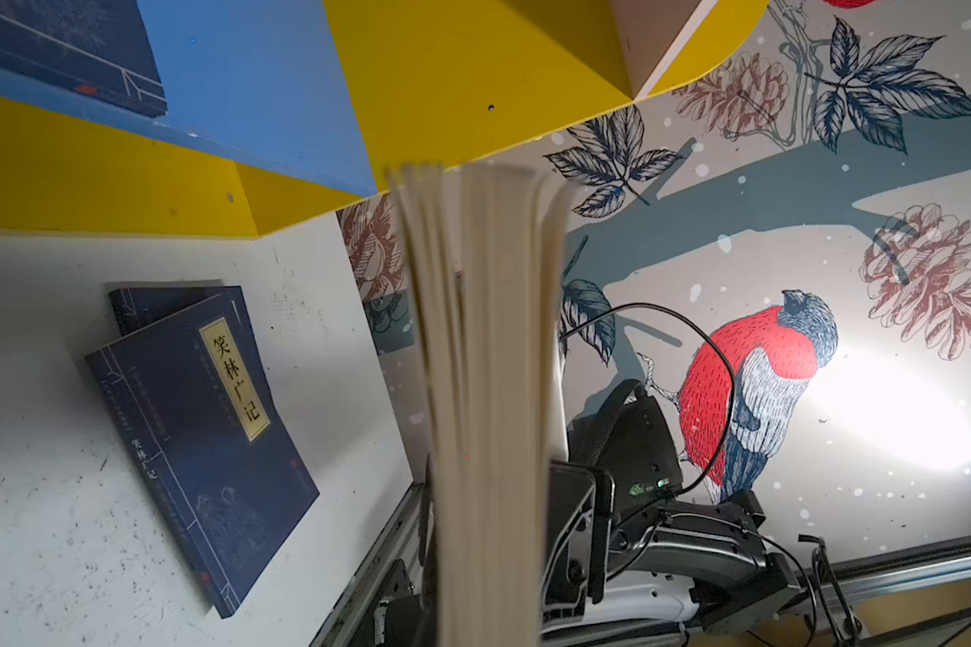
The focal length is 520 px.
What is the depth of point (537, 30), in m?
0.465
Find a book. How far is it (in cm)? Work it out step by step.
Pixel: (181, 376)
Edge pixels: (160, 319), (271, 557)
Span in pixels = sqrt((271 - 160)^2 + (557 - 319)^2) = 263 px
Physical span ≈ 18.6 cm
Distance from the camera = focal length * physical span / span in pixels = 520 * 18.6 / 263 = 36.8 cm
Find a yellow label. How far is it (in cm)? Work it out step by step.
Pixel: (217, 338)
Edge pixels: (210, 323), (260, 432)
Span in pixels = sqrt((260 - 210)^2 + (432 - 323)^2) = 120 px
Physical span ≈ 9.2 cm
Distance from the camera = focal length * physical span / span in pixels = 520 * 9.2 / 120 = 39.9 cm
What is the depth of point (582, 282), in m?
0.795
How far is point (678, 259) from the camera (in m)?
0.766
